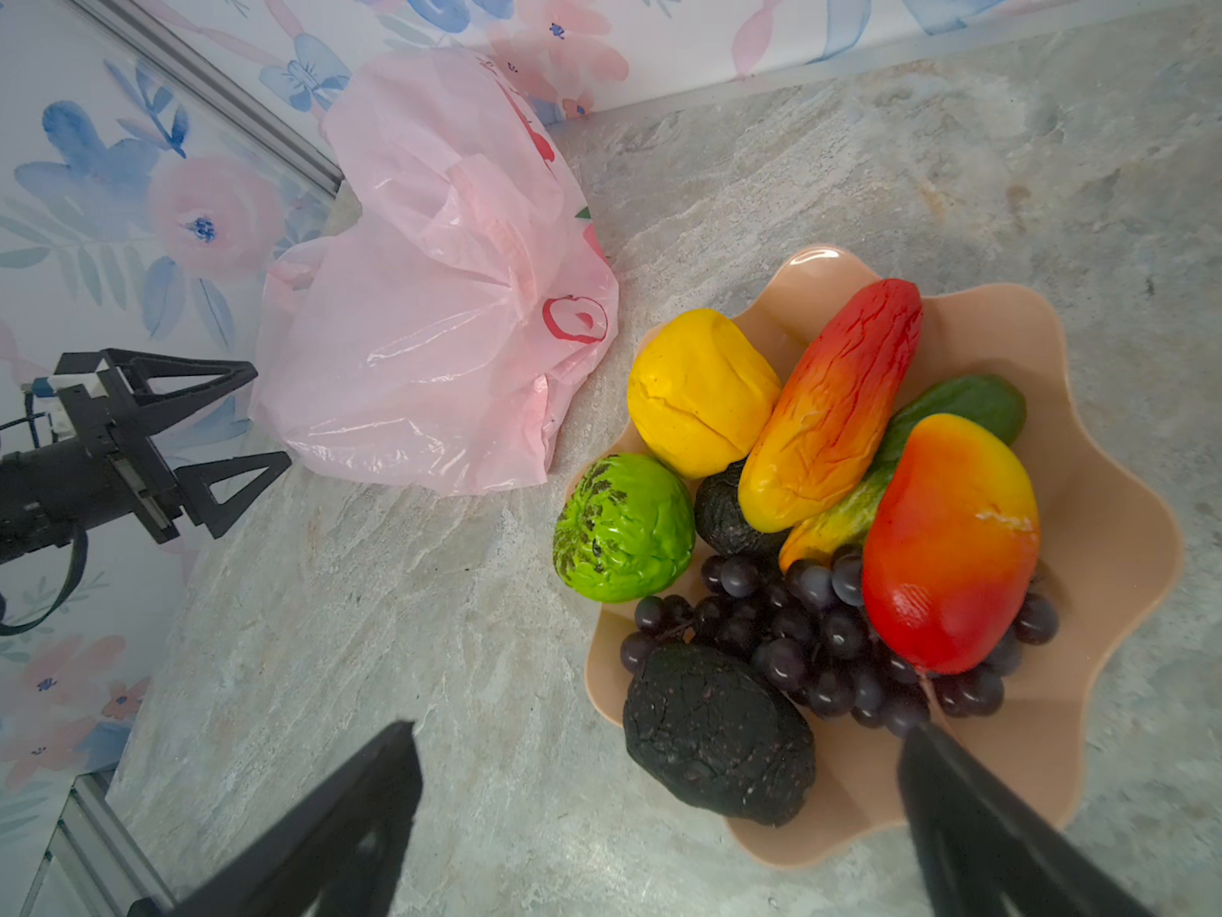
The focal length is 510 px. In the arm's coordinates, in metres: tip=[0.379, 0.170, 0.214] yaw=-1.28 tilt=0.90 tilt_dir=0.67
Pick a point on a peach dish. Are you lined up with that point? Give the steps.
Peach dish: pixel (1108, 510)
Spot straight below the gripper: (808, 706)
Offset right in the picture ≈ 0.113 m
Offset up in the picture ≈ 0.065 m
Picture right, in the arm's axes = (cos(yaw), sin(yaw)) = (cos(-1.28), sin(-1.28)) = (0.287, -0.958)
Picture up, in the arm's axes = (-sin(yaw), cos(yaw)) = (0.958, 0.287)
Move = offset right × picture right + offset up × picture up = 0.113 × (0.287, -0.958) + 0.065 × (0.958, 0.287) = (0.095, -0.090) m
Goal = tip + move = (0.379, 0.170) + (0.095, -0.090) = (0.474, 0.080) m
Distance to move = √(0.095² + (-0.090)²) = 0.131 m
Lined up (within 0.02 m)? 0.131 ≥ 0.02, so no
